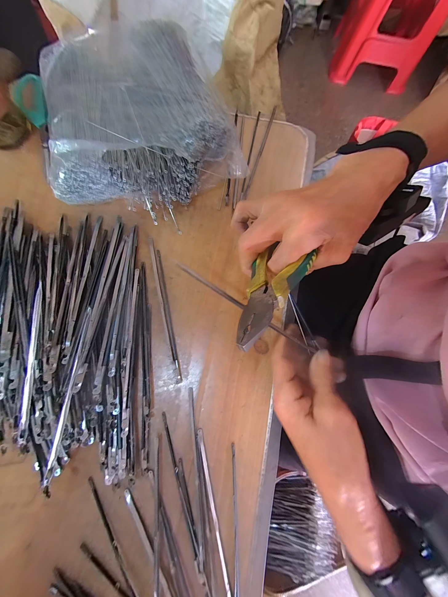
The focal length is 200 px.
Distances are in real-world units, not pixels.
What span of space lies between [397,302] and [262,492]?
0.920 feet

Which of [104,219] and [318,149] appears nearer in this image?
[104,219]

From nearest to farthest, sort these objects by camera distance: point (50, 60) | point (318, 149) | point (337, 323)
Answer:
point (50, 60) → point (337, 323) → point (318, 149)

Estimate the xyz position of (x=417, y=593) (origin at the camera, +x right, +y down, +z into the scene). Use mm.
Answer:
(130, 199, 133)

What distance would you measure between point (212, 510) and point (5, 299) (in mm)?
327

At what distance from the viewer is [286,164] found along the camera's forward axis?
29.5cm

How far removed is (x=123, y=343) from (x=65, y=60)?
0.342m

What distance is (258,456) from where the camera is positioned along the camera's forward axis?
229 mm

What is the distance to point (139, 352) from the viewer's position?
0.242 meters

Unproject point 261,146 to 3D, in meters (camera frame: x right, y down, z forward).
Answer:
(0.057, -0.228, 0.296)

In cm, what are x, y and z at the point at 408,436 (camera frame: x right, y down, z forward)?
(21.7, 16.3, 23.3)

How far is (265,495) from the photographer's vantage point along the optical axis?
0.221 m

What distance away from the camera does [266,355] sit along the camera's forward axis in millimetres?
250

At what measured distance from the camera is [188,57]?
0.807 feet

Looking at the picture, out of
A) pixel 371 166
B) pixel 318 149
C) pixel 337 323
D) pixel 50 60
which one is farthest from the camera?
pixel 318 149

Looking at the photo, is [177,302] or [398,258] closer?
[177,302]

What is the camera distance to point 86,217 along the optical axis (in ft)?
0.884

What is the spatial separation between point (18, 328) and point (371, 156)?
1.273 ft

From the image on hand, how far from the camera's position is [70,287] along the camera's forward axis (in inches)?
9.20

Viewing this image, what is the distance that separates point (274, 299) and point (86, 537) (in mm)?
319

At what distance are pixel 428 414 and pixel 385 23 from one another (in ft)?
6.587

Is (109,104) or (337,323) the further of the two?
(337,323)

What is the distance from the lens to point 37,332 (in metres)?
0.215
